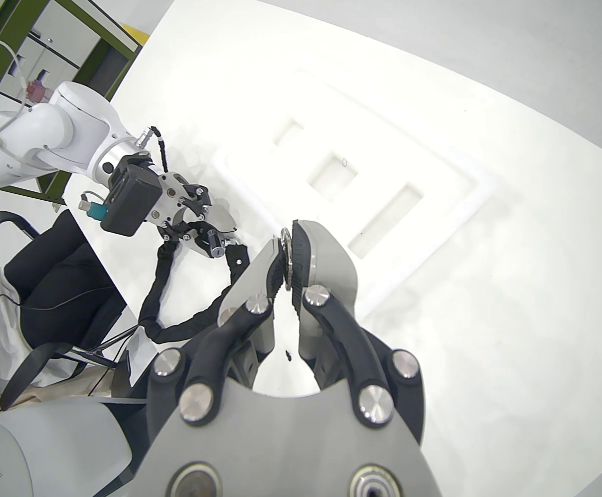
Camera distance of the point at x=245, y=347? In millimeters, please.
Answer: 77 millimeters
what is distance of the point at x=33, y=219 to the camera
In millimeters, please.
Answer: 1807 millimeters
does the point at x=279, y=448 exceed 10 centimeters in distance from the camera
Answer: No
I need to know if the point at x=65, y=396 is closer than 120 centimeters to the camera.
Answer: Yes
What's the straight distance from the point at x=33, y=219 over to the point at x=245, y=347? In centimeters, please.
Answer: 285.2 centimeters
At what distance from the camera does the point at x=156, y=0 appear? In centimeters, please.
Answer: 161.8 centimeters
